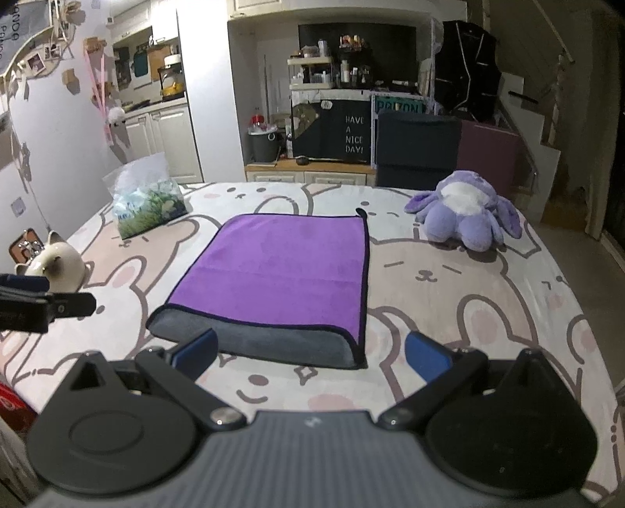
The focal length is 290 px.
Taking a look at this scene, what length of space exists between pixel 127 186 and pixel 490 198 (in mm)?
778

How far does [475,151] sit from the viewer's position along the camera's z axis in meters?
1.53

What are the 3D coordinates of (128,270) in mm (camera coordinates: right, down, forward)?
(-355, 10, 483)

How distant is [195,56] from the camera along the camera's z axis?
1685 millimetres

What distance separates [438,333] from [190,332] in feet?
1.07

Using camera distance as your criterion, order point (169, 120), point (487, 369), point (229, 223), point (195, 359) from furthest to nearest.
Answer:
point (169, 120) > point (229, 223) > point (195, 359) > point (487, 369)

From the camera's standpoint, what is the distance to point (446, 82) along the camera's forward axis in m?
1.49

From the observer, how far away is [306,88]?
1.86 metres

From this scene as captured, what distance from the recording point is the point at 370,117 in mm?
1886

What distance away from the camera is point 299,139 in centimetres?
213.8

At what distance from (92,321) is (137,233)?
263mm

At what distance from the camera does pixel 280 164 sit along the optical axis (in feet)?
7.36

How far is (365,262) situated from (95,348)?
45.4 centimetres

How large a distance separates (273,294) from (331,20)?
2.38 m

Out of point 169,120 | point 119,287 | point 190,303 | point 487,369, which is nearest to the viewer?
point 487,369

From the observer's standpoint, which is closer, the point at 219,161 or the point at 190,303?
the point at 190,303

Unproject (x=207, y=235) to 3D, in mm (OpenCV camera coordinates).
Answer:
(-211, -63, 562)

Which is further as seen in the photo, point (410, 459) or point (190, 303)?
point (190, 303)

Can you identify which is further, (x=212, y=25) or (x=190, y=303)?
(x=212, y=25)

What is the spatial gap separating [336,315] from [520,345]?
0.27 metres

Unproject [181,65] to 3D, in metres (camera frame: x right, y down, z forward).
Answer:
(-1.060, -1.633, 1.770)

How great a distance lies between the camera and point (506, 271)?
42.9 centimetres

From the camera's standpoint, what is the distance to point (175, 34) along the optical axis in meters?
1.58
